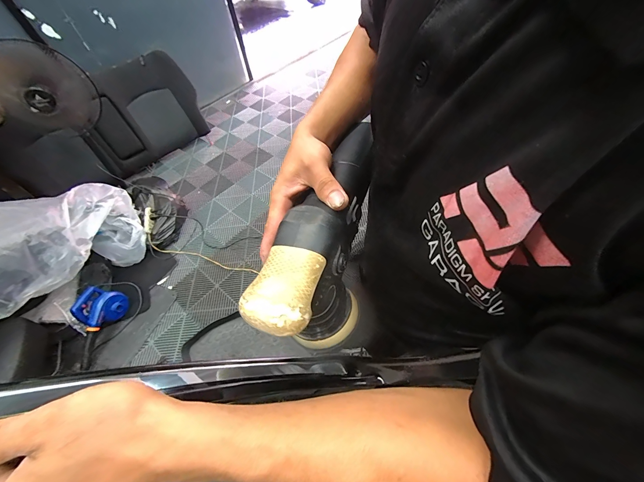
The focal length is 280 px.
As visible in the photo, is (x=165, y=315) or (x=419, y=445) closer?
(x=419, y=445)

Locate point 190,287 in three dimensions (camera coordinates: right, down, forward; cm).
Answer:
(-69.8, 24.5, 147.4)

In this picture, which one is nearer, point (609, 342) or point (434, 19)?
point (609, 342)

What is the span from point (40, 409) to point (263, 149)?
6.973 feet

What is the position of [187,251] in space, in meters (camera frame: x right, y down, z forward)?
(-0.780, 0.062, 1.608)

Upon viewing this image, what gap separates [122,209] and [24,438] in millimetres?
1627

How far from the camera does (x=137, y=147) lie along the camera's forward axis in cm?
191.7

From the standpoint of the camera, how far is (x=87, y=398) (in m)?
0.170

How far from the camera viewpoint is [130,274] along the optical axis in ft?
4.913

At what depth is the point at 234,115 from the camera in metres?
2.405

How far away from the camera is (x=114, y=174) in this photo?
1767mm

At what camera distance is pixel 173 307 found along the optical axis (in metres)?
1.419

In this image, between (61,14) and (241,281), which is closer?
(241,281)

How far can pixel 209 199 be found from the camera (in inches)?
72.21

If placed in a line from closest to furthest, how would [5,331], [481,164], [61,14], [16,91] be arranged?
[481,164] < [5,331] < [16,91] < [61,14]

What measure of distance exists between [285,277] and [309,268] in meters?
0.021

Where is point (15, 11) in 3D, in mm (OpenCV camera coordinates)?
(-1660, -1245, 1505)

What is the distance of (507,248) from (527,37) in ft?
0.280

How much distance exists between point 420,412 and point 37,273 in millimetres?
1496

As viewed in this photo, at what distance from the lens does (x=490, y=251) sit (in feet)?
0.419

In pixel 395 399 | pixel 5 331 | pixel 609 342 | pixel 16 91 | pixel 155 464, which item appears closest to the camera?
pixel 609 342

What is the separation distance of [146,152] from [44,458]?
227.1 centimetres

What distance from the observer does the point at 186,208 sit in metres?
1.760
